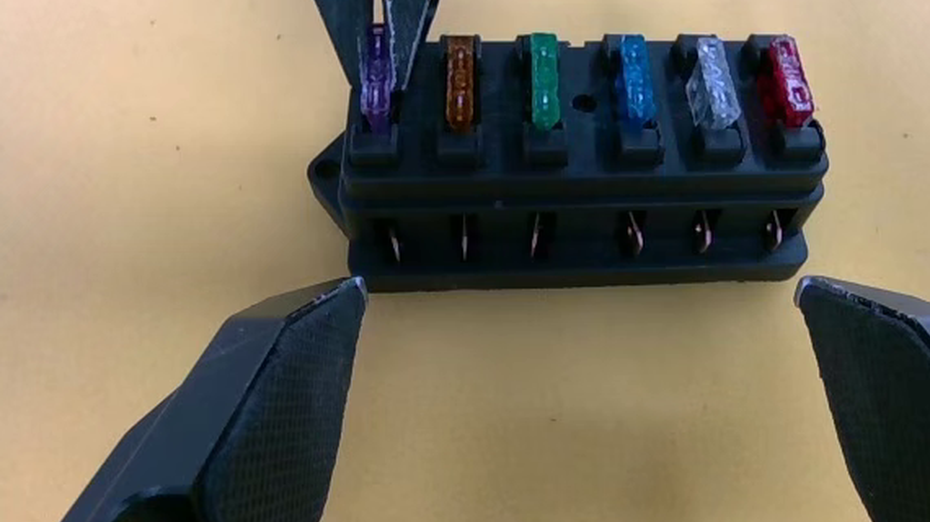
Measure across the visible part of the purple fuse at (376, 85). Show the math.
Real span ≈ 1.9 cm
Opposite edges: (376, 25), (376, 132)
Span in pixels = 132 - 25 = 107 px
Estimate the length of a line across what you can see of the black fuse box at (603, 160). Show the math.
Real span ≈ 10.5 cm
Opposite edges: (310, 168), (826, 155)
Span in pixels = √((826 - 310)² + (168 - 155)²) = 516 px
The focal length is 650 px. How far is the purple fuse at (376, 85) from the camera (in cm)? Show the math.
Distance from the camera = focal length · real span / span in pixels = 650 · 1.9 / 107 = 11.5 cm
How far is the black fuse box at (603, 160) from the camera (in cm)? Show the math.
Distance from the camera = focal length · real span / span in pixels = 650 · 10.5 / 516 = 13.2 cm
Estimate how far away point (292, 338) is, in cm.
7.5
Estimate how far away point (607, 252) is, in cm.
13.2
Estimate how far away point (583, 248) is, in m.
0.133
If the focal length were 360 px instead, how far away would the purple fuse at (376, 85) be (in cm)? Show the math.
Distance from the camera = focal length · real span / span in pixels = 360 · 1.9 / 107 = 6.4 cm
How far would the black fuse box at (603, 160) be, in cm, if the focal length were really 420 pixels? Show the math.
Distance from the camera = focal length · real span / span in pixels = 420 · 10.5 / 516 = 8.5 cm
